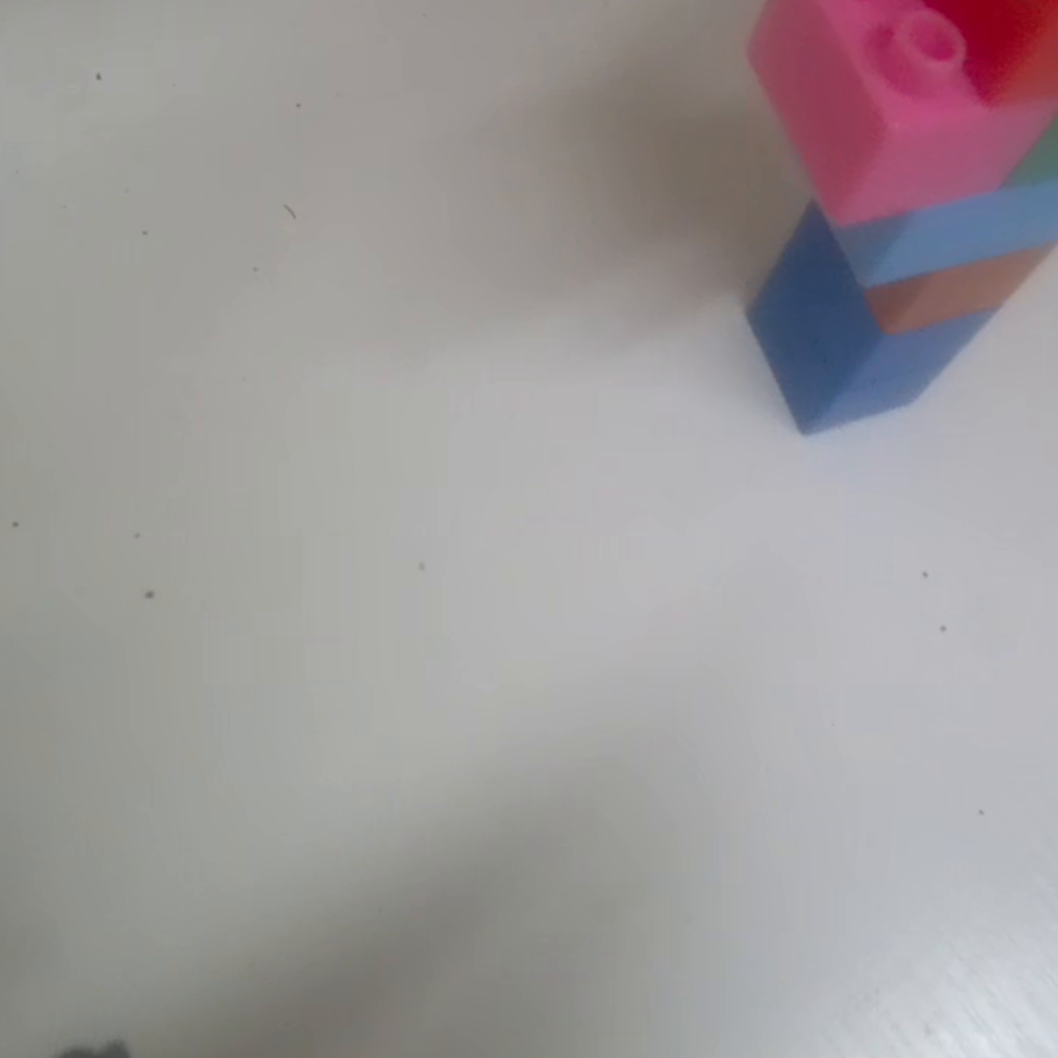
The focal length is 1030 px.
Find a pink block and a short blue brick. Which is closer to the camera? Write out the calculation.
Pink block: pixel (858, 57), depth ≈ 14.4 cm
Short blue brick: pixel (849, 366), depth ≈ 20.4 cm
Comparison: 14.4 < 20.4
Closer to the camera: pink block
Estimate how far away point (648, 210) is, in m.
0.233
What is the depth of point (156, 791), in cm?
16.3
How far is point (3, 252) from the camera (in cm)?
19.0
